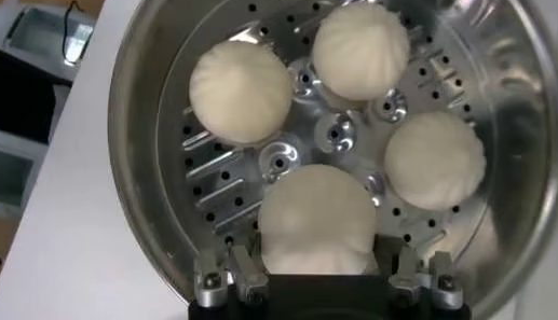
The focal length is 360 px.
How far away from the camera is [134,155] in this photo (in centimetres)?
22.8

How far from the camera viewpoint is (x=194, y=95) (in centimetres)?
25.3

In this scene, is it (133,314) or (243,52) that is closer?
(243,52)

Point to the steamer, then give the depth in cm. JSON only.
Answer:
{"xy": [513, 206], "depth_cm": 25.5}

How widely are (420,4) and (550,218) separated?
0.653 ft

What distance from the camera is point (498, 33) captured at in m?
0.263

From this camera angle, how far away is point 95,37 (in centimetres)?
45.2

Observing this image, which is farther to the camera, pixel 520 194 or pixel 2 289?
pixel 2 289

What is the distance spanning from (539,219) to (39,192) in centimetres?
48.7

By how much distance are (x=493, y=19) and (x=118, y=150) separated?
0.278m

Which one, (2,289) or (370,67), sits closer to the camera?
(370,67)

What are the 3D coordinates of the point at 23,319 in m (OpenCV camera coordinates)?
(-0.278, 0.174, 0.405)

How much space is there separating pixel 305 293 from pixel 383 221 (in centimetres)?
15.2

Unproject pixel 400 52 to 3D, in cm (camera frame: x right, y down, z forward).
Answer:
(9.1, -8.0, 26.1)

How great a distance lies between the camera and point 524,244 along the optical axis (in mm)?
222

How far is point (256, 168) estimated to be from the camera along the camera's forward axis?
0.932ft

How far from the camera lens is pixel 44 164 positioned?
1.405 ft

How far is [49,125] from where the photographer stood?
36.17 inches
